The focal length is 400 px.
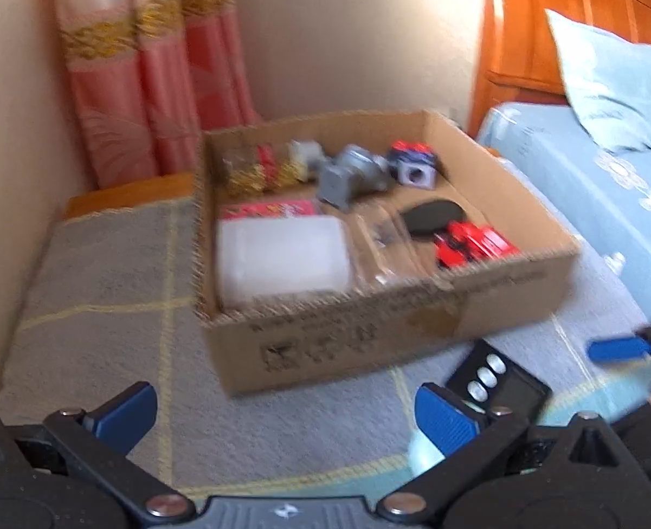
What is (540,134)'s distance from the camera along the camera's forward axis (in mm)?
816

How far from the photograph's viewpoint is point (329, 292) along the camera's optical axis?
23.9cm

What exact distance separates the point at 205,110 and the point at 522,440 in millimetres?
689

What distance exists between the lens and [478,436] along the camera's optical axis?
0.080 meters

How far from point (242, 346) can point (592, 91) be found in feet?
3.616

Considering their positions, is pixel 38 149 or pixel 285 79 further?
pixel 285 79

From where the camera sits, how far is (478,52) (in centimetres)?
93.0

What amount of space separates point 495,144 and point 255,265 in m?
0.928

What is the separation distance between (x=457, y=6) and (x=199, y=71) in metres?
0.766

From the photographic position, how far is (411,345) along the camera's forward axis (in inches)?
9.54

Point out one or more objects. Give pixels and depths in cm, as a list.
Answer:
- gold-filled jar (269, 165): 35.7 cm
- white container (285, 257): 24.6 cm
- red toy car (475, 246): 27.9 cm
- open cardboard box (399, 322): 22.2 cm
- black digital timer (497, 386): 23.4 cm
- light blue cover (616, 198): 64.5 cm

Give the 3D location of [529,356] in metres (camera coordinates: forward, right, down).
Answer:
(0.258, 0.148, 0.063)

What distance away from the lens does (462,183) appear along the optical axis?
374 mm

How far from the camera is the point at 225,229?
0.260m

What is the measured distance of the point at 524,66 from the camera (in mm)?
885

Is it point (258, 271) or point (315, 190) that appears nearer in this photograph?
point (258, 271)

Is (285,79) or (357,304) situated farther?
(285,79)

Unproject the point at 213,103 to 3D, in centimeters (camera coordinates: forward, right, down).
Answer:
(64.2, -18.7, -28.3)
